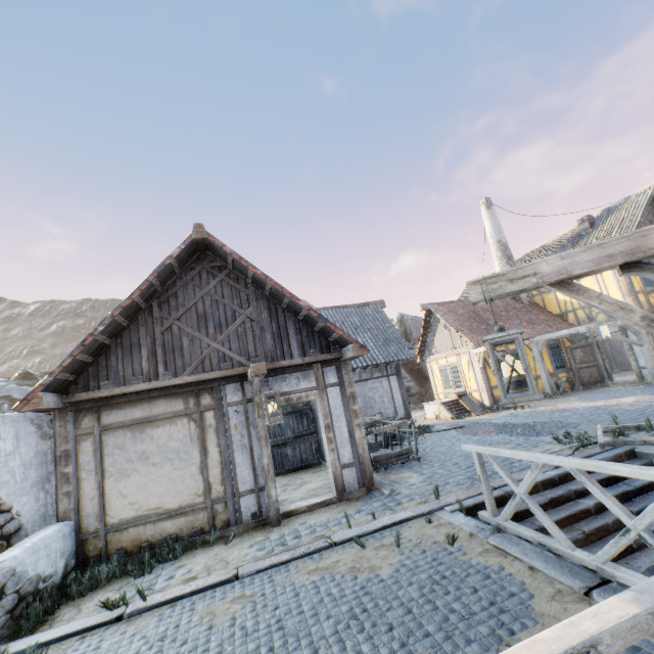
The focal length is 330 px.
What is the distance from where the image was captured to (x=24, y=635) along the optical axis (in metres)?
4.19

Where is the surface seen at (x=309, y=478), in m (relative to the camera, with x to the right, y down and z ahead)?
(-0.51, 4.33, 9.34)

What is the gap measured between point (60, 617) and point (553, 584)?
6248 millimetres

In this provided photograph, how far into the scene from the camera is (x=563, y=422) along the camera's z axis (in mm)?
10102

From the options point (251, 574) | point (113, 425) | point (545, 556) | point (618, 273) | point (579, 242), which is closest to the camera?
point (618, 273)

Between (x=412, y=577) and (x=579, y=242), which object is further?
(x=579, y=242)

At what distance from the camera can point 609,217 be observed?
55.0 feet

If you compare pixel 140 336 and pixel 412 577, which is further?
pixel 140 336

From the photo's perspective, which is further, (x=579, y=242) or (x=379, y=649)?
(x=579, y=242)

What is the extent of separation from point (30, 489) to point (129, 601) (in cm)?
266

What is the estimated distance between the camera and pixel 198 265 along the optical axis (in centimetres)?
707

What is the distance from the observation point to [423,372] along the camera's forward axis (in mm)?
23141

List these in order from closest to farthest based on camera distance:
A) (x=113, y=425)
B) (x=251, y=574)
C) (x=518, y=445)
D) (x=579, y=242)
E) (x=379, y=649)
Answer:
1. (x=379, y=649)
2. (x=251, y=574)
3. (x=113, y=425)
4. (x=518, y=445)
5. (x=579, y=242)

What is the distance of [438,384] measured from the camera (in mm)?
18359

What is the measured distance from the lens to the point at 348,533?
205 inches

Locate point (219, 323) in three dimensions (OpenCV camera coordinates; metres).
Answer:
(-2.28, -0.08, 6.91)

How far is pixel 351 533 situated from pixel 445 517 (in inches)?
60.4

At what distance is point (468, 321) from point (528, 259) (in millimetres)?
8604

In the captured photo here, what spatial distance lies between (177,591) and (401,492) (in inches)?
169

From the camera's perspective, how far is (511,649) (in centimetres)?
132

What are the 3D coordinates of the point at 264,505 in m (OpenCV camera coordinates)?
(-1.26, 3.58, 6.56)

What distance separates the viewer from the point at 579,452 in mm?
7113

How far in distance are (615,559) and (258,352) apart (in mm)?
6785
